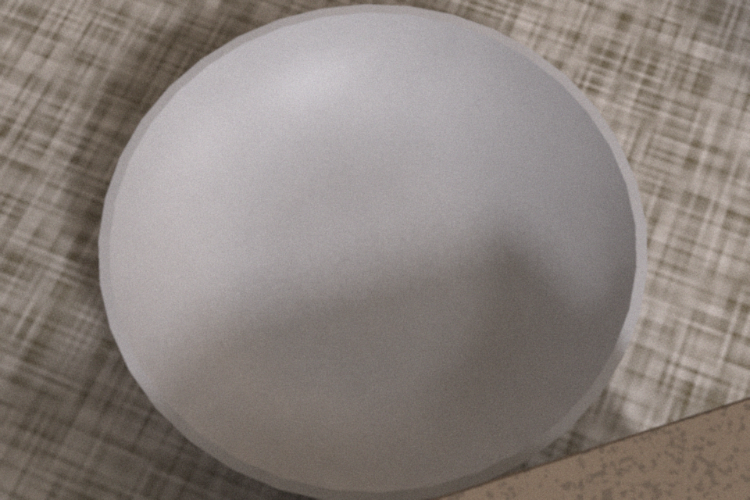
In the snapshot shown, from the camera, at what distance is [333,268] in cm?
38.8

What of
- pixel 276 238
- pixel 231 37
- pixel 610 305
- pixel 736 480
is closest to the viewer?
pixel 736 480

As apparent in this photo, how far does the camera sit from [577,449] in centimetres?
36.9

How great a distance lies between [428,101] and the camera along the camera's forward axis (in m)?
0.403

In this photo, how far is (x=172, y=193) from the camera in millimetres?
385

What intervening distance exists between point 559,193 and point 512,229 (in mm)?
17

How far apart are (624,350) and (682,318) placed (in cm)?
4.3

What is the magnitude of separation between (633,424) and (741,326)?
45mm

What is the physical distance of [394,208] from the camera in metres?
0.395

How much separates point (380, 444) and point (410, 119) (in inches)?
4.05

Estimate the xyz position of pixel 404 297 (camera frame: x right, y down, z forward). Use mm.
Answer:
(8, 14, 384)

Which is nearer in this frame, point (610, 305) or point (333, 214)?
point (610, 305)

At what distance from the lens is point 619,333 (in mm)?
352

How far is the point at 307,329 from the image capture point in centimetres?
38.0

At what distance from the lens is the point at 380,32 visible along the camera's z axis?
39.7 cm

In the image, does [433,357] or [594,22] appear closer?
[433,357]

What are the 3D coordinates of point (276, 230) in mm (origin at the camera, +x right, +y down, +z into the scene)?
(-29, -6, 393)

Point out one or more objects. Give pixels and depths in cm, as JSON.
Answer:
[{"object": "bowl", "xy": [373, 253], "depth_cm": 39.0}]
